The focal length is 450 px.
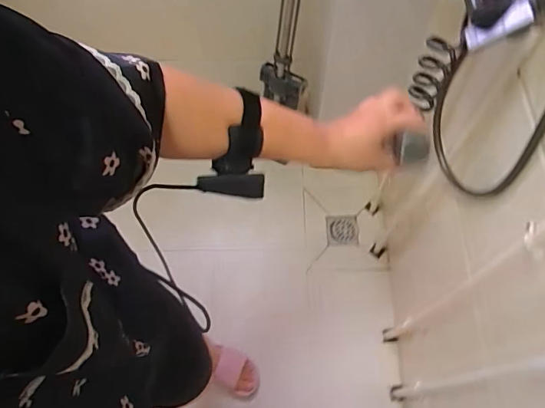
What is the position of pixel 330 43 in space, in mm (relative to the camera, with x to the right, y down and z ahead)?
(152, -422, 1182)

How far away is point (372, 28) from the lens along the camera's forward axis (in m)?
1.095

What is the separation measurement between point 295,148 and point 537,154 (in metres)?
0.371

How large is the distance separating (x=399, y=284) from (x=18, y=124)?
1.307 metres

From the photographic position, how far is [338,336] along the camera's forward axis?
137.2 cm

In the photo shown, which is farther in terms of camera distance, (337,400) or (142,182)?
(337,400)

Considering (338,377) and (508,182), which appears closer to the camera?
(508,182)

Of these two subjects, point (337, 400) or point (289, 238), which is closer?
point (337, 400)

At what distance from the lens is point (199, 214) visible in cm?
145.6

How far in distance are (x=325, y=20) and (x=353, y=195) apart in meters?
0.604

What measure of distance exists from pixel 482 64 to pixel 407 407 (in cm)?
93.3

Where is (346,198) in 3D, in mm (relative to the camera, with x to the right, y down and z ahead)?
(252, -20, 1534)

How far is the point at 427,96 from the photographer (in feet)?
2.555

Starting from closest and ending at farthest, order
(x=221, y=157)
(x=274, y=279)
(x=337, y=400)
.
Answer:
1. (x=221, y=157)
2. (x=337, y=400)
3. (x=274, y=279)

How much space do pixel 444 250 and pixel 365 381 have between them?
45.0cm

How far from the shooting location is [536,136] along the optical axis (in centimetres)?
61.7

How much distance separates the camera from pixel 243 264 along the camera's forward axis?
146.7 cm

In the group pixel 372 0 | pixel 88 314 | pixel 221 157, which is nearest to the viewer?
pixel 88 314

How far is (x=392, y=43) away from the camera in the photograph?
1.090m

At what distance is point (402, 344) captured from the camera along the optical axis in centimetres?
131.7

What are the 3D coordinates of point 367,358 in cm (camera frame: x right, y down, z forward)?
(27.9, 45.6, 132.7)

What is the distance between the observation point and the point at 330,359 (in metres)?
1.352

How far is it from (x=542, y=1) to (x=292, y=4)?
0.703 metres
